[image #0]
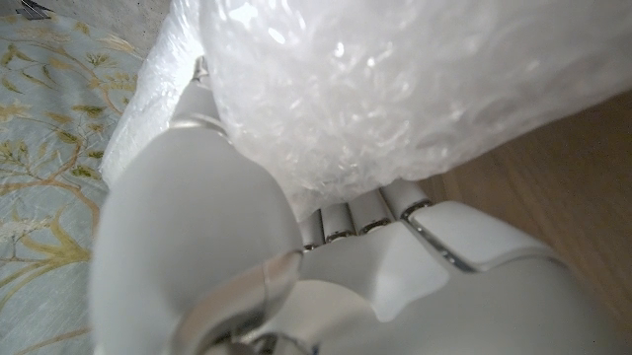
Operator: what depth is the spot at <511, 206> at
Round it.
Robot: Around 15 centimetres.
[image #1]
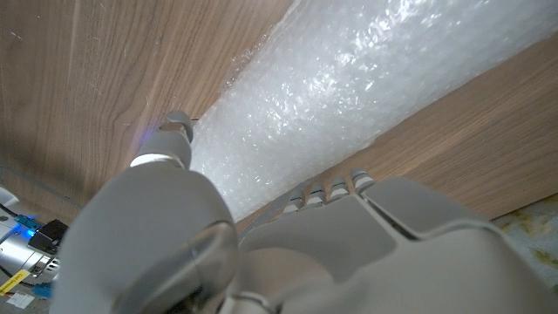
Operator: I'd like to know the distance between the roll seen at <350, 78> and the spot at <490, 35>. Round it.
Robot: Roughly 7 centimetres.
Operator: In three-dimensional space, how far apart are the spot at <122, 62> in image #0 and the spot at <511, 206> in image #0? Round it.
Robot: roughly 86 centimetres
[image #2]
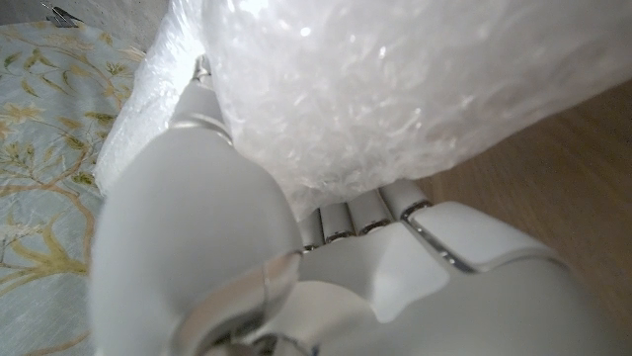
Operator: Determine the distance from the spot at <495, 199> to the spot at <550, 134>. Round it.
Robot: roughly 6 centimetres
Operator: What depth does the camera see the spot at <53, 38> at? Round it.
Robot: It's 56 centimetres away.
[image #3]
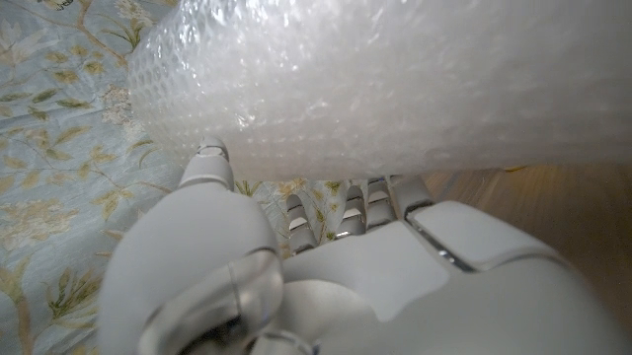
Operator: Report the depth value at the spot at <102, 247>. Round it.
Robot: Roughly 33 centimetres.
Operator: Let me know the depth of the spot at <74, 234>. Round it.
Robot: The depth is 33 centimetres.
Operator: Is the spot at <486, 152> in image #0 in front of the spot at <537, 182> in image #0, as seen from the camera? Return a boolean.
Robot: false
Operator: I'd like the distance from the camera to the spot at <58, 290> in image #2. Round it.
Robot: Approximately 30 centimetres.
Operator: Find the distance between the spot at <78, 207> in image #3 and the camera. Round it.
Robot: It's roughly 34 centimetres from the lens.
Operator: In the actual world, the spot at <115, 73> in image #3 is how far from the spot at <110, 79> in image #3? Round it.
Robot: I'd say 2 centimetres.
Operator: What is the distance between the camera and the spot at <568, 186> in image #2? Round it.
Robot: I'd say 14 centimetres.
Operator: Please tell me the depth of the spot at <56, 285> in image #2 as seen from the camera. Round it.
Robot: 30 centimetres from the camera.
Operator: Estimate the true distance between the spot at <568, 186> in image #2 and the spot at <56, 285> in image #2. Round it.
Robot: About 55 centimetres, straight-line.
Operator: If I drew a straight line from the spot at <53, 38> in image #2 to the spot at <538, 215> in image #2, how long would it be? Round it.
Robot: Roughly 97 centimetres.
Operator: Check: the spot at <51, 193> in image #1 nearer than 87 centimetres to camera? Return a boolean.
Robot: true
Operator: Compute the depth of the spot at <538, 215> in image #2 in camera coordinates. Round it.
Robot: It's roughly 15 centimetres from the lens.
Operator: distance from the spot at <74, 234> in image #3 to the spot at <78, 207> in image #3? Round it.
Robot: About 4 centimetres.
